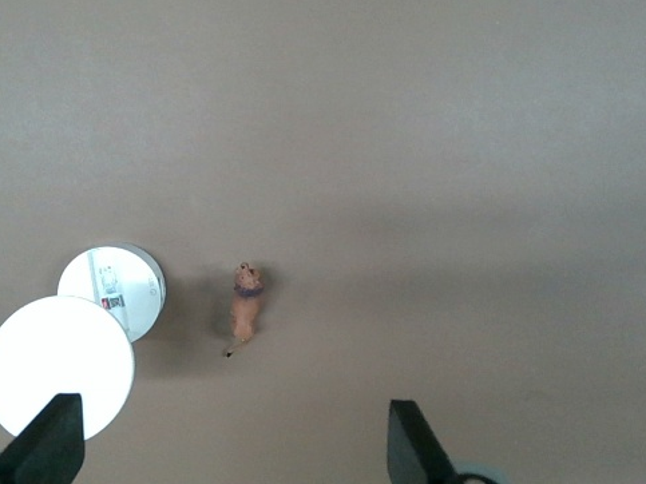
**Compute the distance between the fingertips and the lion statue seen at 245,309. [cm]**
41.2cm

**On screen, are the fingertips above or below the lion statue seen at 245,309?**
below

